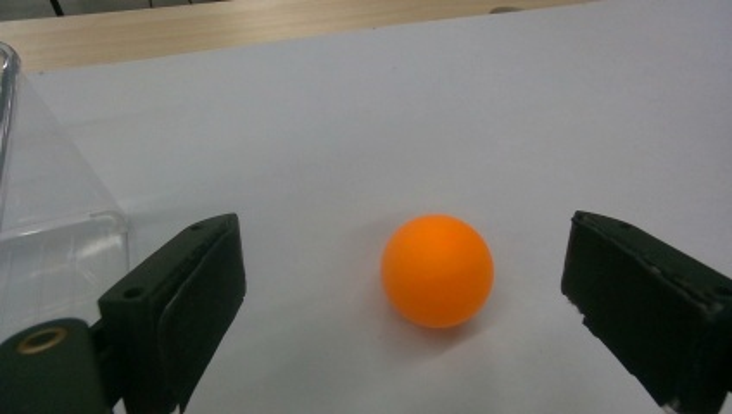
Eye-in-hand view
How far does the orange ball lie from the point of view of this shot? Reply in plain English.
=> Somewhere near 120 millimeters.
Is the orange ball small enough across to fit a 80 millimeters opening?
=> yep
